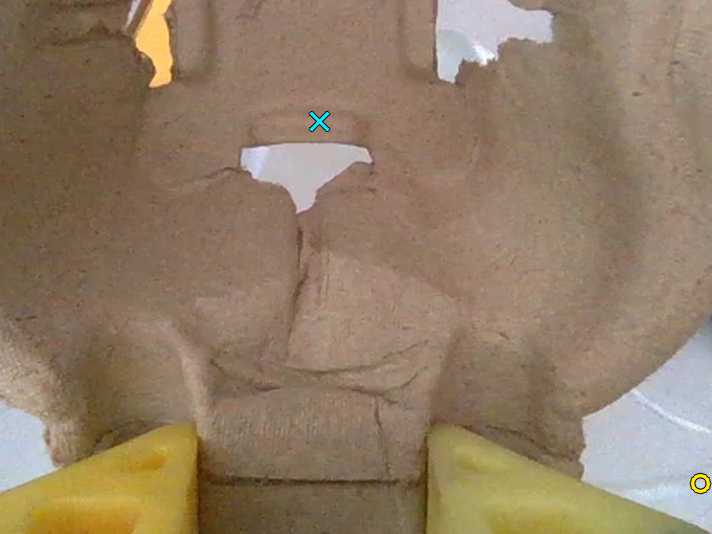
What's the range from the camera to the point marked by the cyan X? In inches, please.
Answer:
4.5 inches
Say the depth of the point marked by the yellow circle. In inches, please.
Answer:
17.2 inches
